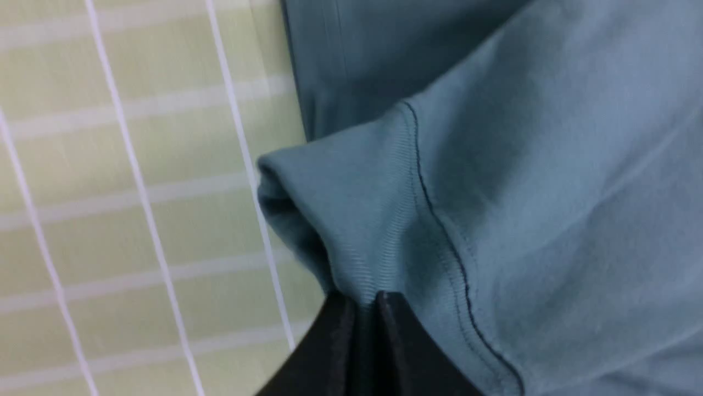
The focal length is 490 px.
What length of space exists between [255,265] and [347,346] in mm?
142

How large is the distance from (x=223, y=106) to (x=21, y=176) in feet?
0.298

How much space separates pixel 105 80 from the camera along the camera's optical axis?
20.9 cm

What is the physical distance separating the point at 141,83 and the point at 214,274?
8.8 cm

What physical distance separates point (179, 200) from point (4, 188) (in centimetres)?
7.3

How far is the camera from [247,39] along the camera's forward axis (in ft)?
0.688

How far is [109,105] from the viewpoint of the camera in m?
0.210

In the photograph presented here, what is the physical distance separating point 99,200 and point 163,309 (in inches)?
2.20

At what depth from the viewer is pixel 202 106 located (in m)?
0.212

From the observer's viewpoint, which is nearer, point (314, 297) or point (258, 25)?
point (258, 25)

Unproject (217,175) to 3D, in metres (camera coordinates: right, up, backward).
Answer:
(-0.060, 0.013, -0.217)

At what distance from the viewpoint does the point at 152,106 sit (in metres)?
0.211

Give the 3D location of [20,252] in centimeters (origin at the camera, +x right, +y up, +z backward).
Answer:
(-14.6, -2.1, -21.8)

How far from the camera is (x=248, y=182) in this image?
21.8cm

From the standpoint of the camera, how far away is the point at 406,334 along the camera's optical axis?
93 millimetres

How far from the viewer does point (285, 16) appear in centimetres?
20.9

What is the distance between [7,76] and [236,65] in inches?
3.71

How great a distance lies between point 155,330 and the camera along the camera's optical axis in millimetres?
228

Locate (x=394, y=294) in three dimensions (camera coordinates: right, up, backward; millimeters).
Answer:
(9, -21, -114)
